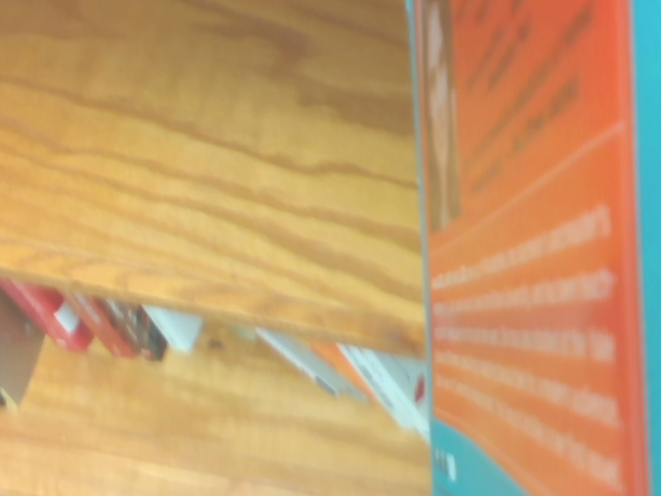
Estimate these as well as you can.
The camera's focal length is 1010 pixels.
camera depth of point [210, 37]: 27 inches
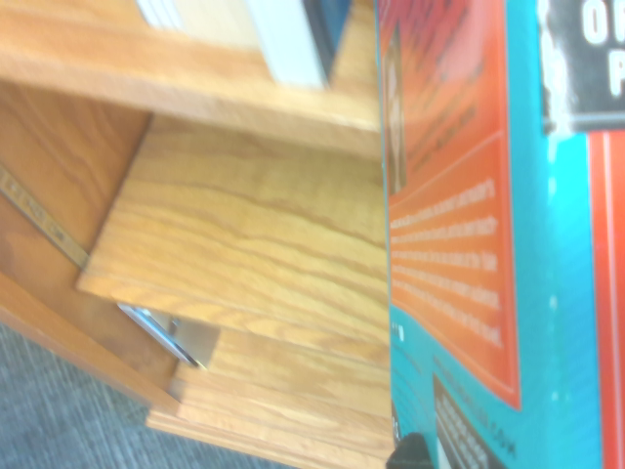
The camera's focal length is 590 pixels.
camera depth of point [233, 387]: 35 inches
